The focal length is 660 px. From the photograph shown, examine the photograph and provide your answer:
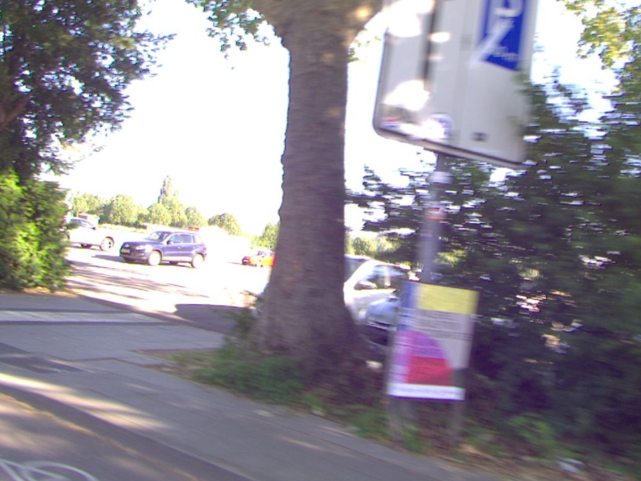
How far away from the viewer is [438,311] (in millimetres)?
5036

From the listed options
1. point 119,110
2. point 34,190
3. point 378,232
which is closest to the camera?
point 378,232

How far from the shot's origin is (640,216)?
480 centimetres

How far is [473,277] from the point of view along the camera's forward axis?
688 centimetres

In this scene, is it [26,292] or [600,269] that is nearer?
[600,269]

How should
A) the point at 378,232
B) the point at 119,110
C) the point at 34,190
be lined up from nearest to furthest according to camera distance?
1. the point at 378,232
2. the point at 119,110
3. the point at 34,190

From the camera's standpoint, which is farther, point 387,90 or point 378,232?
point 378,232

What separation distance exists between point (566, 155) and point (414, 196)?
64.4 inches

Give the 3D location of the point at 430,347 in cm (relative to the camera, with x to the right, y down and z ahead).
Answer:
(86, 80, 502)

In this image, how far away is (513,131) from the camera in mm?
5440

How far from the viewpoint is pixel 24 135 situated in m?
13.2

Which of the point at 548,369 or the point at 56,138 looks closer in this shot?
the point at 548,369

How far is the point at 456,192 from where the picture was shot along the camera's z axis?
19.7 feet

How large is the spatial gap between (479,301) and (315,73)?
2740 mm

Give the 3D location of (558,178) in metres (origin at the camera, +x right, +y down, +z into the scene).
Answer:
(1.99, -0.50, 5.29)

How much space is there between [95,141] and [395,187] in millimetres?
7535

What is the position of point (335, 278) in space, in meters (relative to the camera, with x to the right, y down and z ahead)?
(0.17, 0.37, 6.64)

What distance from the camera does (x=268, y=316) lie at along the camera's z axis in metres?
6.67

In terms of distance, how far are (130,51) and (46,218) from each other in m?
3.52

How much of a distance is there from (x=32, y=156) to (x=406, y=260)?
9.53 meters

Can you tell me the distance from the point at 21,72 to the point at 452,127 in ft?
30.3

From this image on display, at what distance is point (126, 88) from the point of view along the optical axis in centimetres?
1214

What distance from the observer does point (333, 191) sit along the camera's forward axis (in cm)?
664
